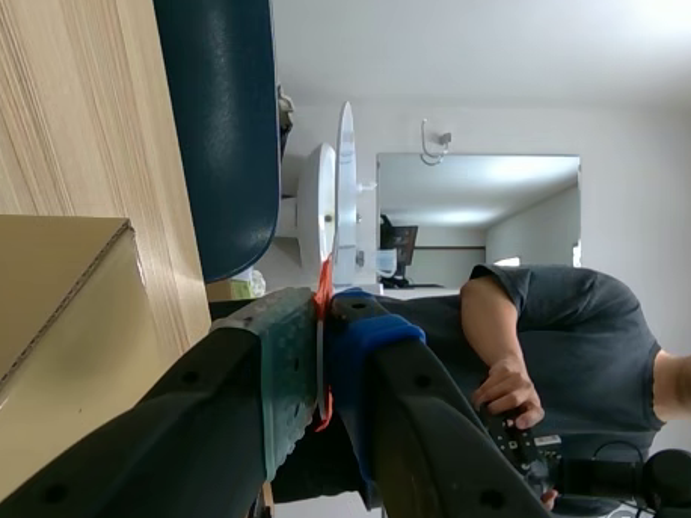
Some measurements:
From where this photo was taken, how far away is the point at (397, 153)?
2661 millimeters.

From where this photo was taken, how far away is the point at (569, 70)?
2226 millimeters.

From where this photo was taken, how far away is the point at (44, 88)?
320 millimeters.

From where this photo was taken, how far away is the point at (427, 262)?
3354 millimeters.

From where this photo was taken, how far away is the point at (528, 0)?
1774 millimeters.

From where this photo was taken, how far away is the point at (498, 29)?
1951 millimeters.

